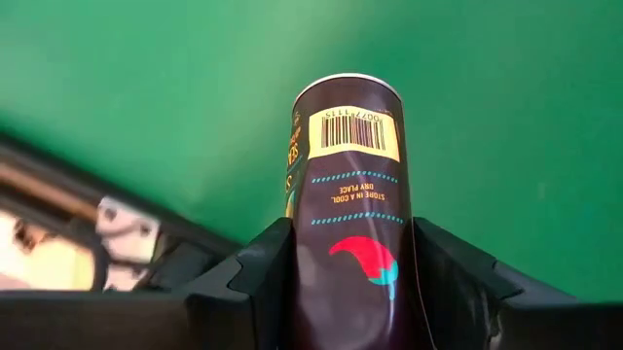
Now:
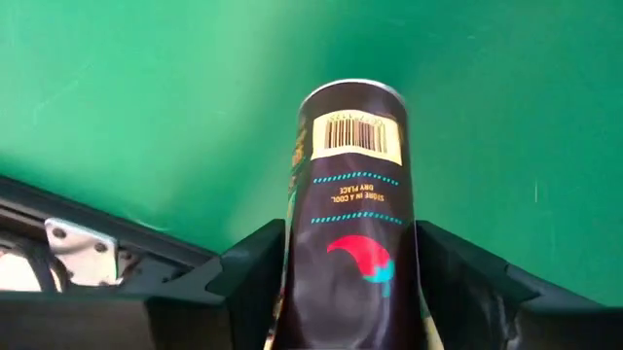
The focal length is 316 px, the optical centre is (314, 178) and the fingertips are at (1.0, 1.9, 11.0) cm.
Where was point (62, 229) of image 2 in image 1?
[112, 212]
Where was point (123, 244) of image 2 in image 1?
[163, 229]
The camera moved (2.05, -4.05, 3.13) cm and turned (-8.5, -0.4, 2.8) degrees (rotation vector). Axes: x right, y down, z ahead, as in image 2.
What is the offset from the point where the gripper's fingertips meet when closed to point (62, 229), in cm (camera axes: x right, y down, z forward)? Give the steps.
In image 1: (112, 212)
Lens distortion: small
Corrected for the turn = (112, 212) rotated by (8.5, 0.4, -2.8) degrees = (117, 175)
Disparity in x = 117 - 62 = 55 px
Pixels from centre = 117 - 314 = -197 px
Depth = (focal length · move right - pixels from centre · move ahead) / disparity = (316 · 2.05 - (-197) · 3.13) / 55 = (647.8 - (-616.61)) / 55 = 1264.41 / 55 = 23.0 cm
Right of the camera ≈ -18.6 cm
Down from the camera ≈ 3.8 cm
From the fingertips = (right, down, depth) - fingertips = (-18.6, 3.8, 23.0) - (1.0, 1.9, 11.0) = (-19.6, 1.9, 12.0) cm
Between the fingers? no
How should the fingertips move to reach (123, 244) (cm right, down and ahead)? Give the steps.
In image 1: (163, 229)
Lens distortion: small
Corrected for the turn = (163, 229) rotated by (8.5, 0.4, -2.8) degrees = (169, 189)
Disparity in y = 189 - 244 = -55 px
Pixels from centre = 189 - 178 = 11 px
Depth = (focal length · move down - pixels from centre · move ahead) / disparity = (316 · (-4.05) - 11 · 3.13) / (-55) = (-1279.8 - 34.43) / (-55) = -1314.23 / (-55) = 23.9 cm
Right of the camera ≈ -14.7 cm
Down from the camera ≈ 5.1 cm
From the fingertips = (right, down, depth) - fingertips = (-14.7, 5.1, 23.9) - (1.0, 1.9, 11.0) = (-15.7, 3.2, 12.9) cm
Between the fingers? no
